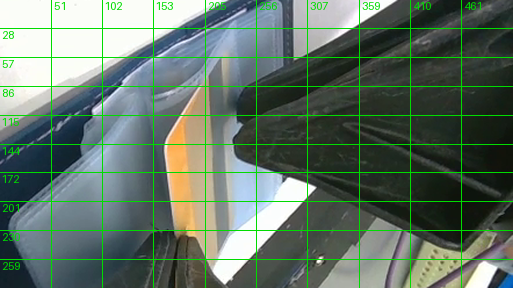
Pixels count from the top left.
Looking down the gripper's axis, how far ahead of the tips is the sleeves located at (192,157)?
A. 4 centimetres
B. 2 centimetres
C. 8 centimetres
B. 2 centimetres
